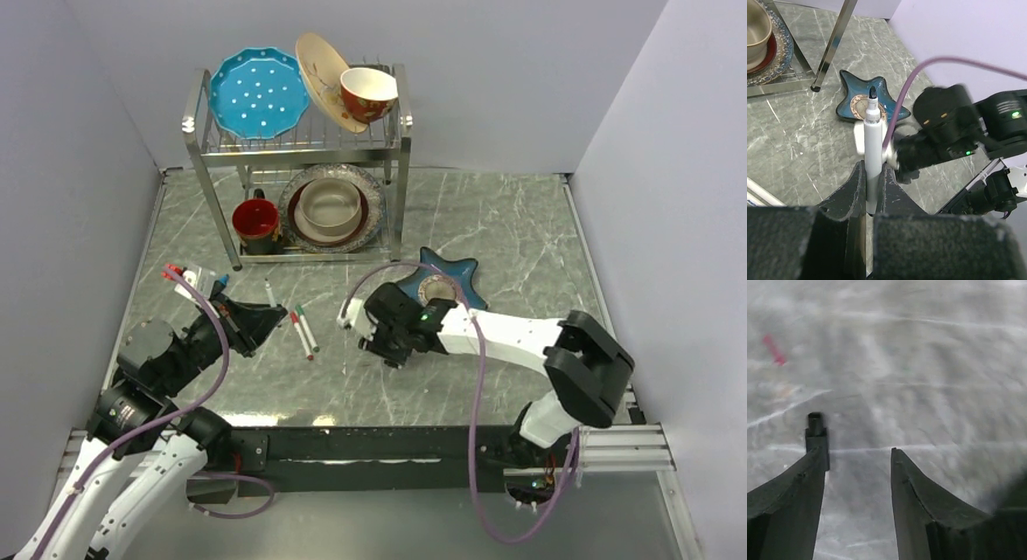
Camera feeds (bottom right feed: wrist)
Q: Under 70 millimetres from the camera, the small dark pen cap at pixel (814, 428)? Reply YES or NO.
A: NO
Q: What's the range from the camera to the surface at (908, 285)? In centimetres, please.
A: Roughly 15.8 centimetres from the viewpoint.
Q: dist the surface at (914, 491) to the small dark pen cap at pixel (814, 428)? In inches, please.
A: Somewhere around 3.9 inches.
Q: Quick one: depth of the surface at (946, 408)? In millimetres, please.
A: Estimated at 192 millimetres.
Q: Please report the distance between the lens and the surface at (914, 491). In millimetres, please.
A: That's 93 millimetres.
